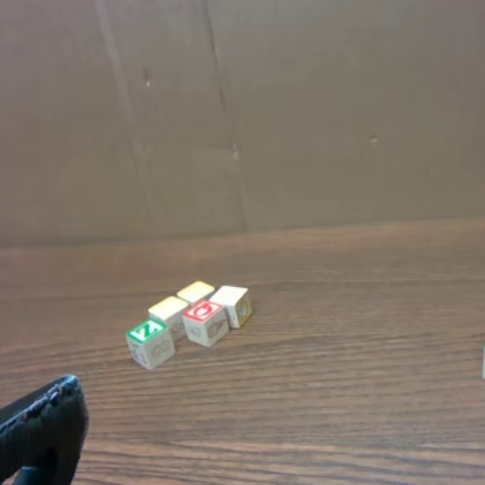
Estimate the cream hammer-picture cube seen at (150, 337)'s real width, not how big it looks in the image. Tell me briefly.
roughly 4.0 cm
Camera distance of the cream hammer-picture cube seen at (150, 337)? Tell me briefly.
Maybe 39.2 cm.
